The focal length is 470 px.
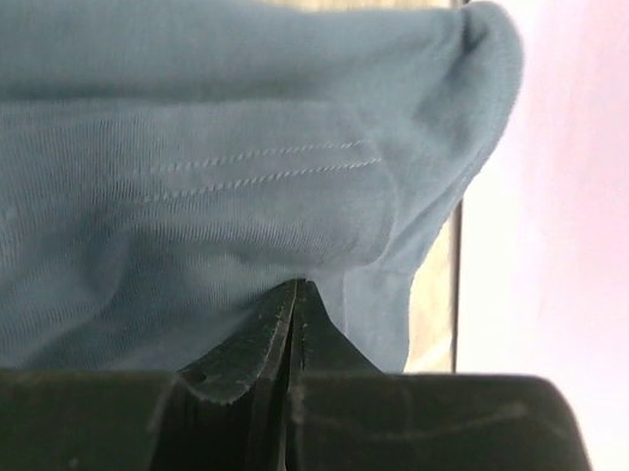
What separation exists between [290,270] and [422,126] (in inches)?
2.84

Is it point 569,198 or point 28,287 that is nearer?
point 28,287

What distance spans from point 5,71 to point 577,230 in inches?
8.46

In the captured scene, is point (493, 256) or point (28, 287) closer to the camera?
point (28, 287)

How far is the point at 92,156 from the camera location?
0.313 feet

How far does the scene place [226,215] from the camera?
11.7 cm

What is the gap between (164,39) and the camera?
99 mm

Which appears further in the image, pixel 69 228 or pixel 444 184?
pixel 444 184

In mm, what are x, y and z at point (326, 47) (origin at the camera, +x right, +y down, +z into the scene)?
(3, -52, 130)

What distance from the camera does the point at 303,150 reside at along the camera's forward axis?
0.430 feet

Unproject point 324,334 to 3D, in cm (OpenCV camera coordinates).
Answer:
(0.2, 2.1, 9.9)

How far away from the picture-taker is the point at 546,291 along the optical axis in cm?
23.8

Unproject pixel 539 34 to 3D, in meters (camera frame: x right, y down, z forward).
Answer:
(0.087, -0.078, 0.182)

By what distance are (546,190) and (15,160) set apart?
0.664 ft

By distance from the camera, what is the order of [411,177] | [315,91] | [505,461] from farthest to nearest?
[411,177] > [315,91] > [505,461]

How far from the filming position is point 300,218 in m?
0.131

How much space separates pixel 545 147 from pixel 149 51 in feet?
0.555

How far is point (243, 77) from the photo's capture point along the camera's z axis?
11.6cm

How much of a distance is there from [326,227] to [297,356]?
55 mm

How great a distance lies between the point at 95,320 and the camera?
107mm

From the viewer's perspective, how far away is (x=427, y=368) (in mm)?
256

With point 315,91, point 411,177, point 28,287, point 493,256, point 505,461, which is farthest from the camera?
point 493,256

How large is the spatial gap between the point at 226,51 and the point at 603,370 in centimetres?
23.4
